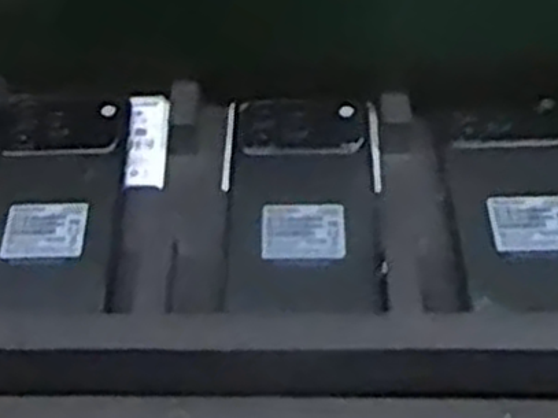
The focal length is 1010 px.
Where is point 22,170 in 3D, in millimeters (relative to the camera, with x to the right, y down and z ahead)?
(-138, -21, 537)

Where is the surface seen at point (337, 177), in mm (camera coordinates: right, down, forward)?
(31, -17, 532)

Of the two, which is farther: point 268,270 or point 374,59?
point 374,59

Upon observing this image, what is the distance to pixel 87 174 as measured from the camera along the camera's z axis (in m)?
0.534

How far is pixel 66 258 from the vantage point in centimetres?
49.3

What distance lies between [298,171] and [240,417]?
13.8 cm

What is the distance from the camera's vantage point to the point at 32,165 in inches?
21.22

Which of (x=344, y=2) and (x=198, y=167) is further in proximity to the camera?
(x=344, y=2)

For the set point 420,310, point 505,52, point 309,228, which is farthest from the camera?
point 505,52

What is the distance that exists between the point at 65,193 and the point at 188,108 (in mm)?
83

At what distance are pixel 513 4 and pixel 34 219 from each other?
49.2cm

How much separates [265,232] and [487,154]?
0.130 m

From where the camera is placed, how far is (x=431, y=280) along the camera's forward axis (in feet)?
1.570

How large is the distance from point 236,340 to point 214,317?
15 millimetres

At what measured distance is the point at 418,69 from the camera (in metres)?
0.861

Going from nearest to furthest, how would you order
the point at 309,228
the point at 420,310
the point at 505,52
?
the point at 420,310 → the point at 309,228 → the point at 505,52

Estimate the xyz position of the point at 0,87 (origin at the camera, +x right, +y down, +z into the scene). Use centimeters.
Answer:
(-16.0, -7.0, 57.5)

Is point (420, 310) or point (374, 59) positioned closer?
point (420, 310)

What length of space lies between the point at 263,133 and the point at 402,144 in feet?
0.247

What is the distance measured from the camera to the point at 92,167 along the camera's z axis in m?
0.536

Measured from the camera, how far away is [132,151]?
554mm

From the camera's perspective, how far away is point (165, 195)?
0.533m

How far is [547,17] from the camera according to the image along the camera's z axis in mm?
834
